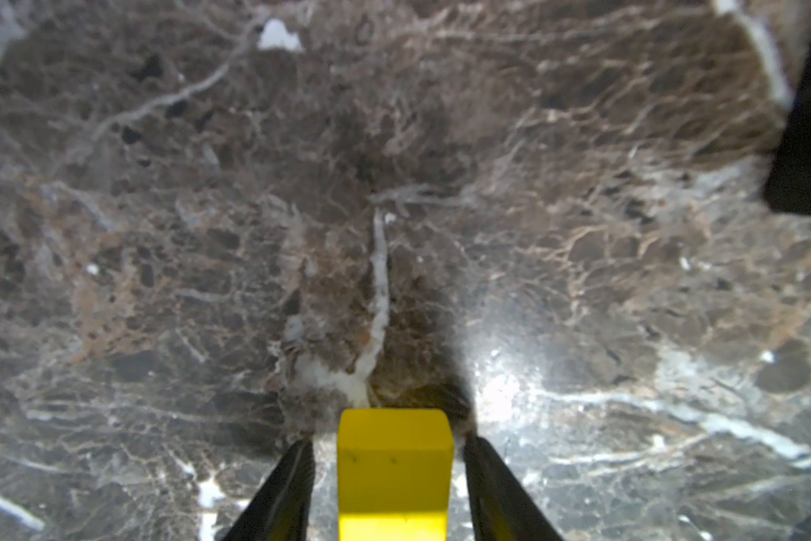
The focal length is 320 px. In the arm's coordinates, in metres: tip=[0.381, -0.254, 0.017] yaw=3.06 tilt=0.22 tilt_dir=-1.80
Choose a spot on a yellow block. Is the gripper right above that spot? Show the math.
Yellow block: at (394, 444)
Where the gripper would land: (385, 452)
Gap right in the picture ≈ 0.002 m
Gap up in the picture ≈ 0.016 m
Picture right, in the arm's axes = (cos(yaw), sin(yaw)) = (cos(3.06), sin(3.06)) = (-0.997, 0.082)
Picture up, in the arm's axes = (-sin(yaw), cos(yaw)) = (-0.082, -0.997)
Move = gap right · picture right + gap up · picture up = 0.002 · (-0.997, 0.082) + 0.016 · (-0.082, -0.997) = (-0.003, -0.016) m
New position = tip + move = (0.381, -0.254) + (-0.003, -0.016) = (0.378, -0.270) m
Distance to move = √((-0.003)² + (-0.016)²) = 0.016 m
Lined up (within 0.02 m)? 0.016 < 0.02, so yes
